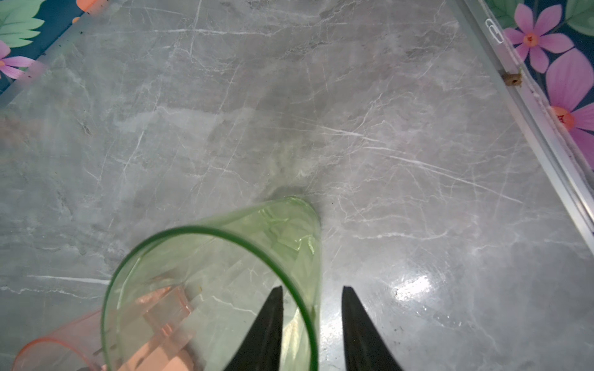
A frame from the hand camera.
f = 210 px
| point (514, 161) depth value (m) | 0.18 |
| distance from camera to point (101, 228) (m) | 0.25 |
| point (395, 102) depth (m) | 0.19 |
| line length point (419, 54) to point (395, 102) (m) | 0.04 |
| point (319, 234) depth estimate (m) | 0.21 |
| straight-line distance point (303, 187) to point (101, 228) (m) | 0.25 |
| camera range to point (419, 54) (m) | 0.19 |
